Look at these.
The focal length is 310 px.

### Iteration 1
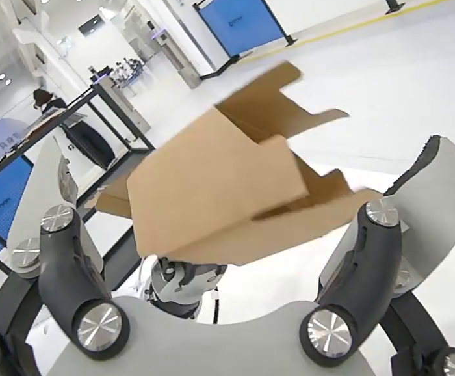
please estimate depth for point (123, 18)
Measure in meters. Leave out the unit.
5.02

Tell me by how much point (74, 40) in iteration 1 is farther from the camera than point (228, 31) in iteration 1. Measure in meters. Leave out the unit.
0.81


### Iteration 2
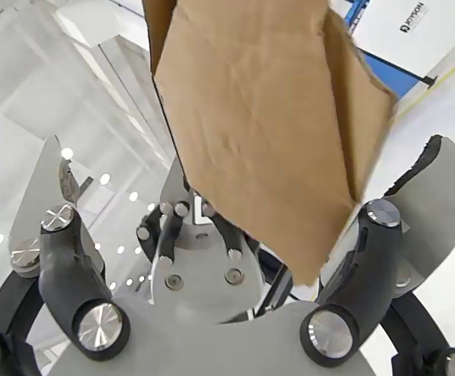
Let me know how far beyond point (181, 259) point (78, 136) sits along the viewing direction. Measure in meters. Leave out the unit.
4.22

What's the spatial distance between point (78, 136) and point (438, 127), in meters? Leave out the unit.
4.37

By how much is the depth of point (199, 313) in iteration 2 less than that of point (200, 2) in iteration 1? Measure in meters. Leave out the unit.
3.74


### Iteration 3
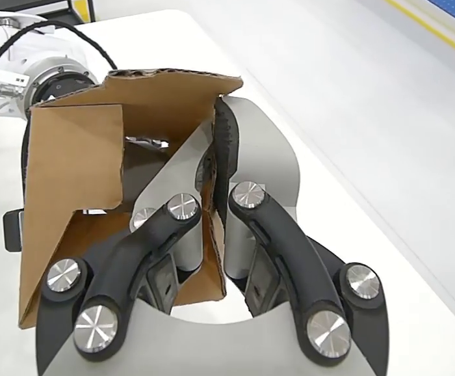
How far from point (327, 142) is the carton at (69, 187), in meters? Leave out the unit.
1.44

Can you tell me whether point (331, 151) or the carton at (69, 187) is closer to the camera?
carton at (69, 187)

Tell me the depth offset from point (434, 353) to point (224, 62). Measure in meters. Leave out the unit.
0.22

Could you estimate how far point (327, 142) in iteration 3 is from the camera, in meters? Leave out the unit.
1.46

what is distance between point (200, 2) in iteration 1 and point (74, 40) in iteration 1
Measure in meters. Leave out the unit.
2.49

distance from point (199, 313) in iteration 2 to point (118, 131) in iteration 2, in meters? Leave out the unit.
5.23

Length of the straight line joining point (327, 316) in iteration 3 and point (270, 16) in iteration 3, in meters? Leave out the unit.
2.16

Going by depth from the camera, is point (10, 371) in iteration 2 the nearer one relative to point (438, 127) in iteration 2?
Yes.

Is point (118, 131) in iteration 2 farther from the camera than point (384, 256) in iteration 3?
Yes.

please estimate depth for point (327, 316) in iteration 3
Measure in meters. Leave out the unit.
0.07

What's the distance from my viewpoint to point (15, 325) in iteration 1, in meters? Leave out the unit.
0.08

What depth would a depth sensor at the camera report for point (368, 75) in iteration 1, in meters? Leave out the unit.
2.06

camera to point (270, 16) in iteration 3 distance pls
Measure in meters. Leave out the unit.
1.89

